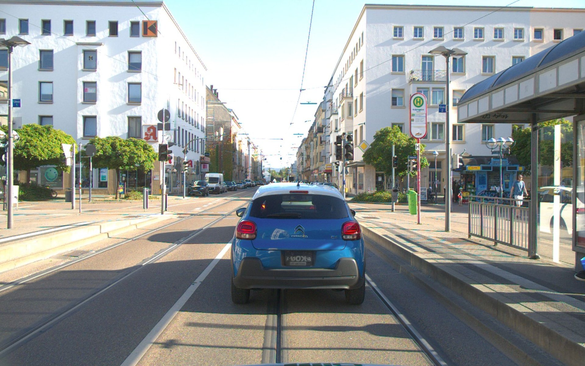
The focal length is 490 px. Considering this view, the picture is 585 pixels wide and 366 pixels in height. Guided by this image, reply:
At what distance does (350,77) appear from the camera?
59.5 m

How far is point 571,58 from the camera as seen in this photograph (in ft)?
17.0

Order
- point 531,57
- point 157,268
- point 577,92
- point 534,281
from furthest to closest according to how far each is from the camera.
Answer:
point 157,268 > point 577,92 > point 531,57 > point 534,281

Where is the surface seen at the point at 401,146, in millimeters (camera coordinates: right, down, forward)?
(8018, -2444, 37875)

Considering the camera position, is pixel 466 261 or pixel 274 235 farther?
pixel 466 261

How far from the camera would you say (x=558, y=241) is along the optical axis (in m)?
7.81

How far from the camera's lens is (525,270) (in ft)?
22.4

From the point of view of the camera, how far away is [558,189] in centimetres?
783

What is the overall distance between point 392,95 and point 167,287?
44.2 meters

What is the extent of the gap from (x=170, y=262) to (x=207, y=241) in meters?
3.36

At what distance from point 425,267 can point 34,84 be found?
4907 centimetres

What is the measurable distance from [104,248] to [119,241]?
4.23ft

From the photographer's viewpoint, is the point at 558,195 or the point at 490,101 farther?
the point at 558,195

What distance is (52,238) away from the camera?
34.1 feet

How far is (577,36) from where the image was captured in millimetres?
5568

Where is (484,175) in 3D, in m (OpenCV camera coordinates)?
(14.81, -0.37, 38.86)

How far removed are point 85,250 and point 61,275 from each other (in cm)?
293

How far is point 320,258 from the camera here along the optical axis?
229 inches

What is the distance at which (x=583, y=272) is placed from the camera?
541 cm

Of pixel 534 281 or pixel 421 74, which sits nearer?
pixel 534 281

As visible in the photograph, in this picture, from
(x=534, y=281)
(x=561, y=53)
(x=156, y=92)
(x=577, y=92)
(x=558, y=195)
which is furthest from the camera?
(x=156, y=92)

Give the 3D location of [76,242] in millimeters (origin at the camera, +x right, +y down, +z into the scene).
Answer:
(-5059, 1357, 11270)

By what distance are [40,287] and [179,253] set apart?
142 inches
